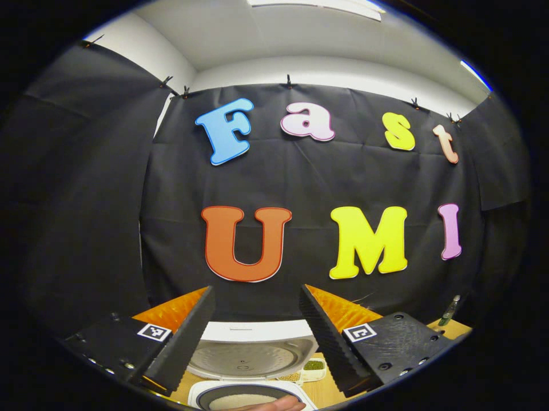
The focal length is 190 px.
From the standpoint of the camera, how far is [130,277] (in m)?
0.446

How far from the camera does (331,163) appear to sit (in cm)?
61.6

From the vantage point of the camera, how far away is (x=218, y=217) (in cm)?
58.8

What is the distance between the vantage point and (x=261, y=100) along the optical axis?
2.197 ft

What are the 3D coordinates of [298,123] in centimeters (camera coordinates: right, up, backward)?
(9.6, 36.4, -64.1)

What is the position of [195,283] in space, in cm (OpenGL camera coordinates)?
(-27.0, -30.5, -53.4)

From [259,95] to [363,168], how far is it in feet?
1.860

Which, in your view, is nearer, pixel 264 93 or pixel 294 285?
pixel 294 285

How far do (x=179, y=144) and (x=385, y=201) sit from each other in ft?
2.746

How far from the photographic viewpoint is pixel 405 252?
0.546 m

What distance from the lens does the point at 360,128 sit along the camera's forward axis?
63.2 centimetres

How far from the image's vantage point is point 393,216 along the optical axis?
575mm

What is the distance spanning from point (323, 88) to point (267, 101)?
0.279 meters

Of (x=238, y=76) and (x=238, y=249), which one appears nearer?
(x=238, y=249)

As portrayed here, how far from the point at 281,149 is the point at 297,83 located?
1.610 feet

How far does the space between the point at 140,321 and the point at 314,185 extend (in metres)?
0.605

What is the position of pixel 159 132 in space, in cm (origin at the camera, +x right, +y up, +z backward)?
(-50.4, 37.8, -63.6)

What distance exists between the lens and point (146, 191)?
57.9cm

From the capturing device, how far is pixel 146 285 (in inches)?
20.04

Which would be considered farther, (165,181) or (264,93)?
(264,93)

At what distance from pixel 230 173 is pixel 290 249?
36.0cm

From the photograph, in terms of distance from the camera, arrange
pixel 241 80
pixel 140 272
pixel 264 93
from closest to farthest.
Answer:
pixel 140 272, pixel 264 93, pixel 241 80

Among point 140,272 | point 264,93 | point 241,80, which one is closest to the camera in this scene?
point 140,272
